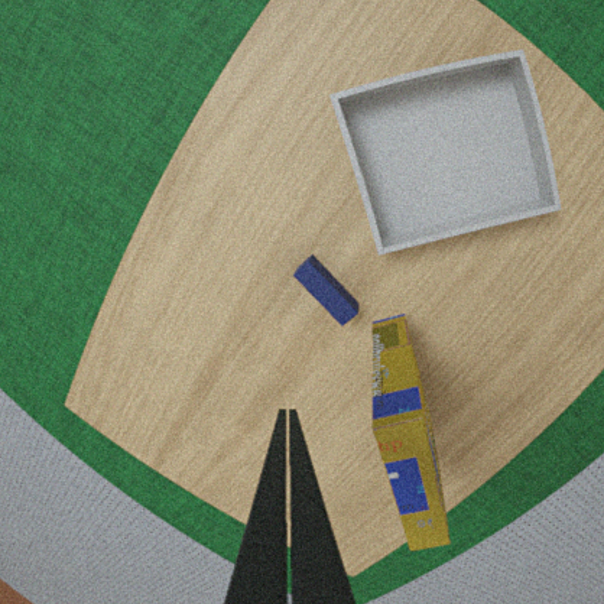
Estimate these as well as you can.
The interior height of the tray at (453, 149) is 0.028 m.
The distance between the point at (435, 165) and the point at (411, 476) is 0.207 m.
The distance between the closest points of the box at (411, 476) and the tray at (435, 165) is 0.059 m.
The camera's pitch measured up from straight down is 22 degrees.
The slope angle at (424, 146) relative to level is 0 degrees.
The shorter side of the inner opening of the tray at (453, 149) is 0.103 m.
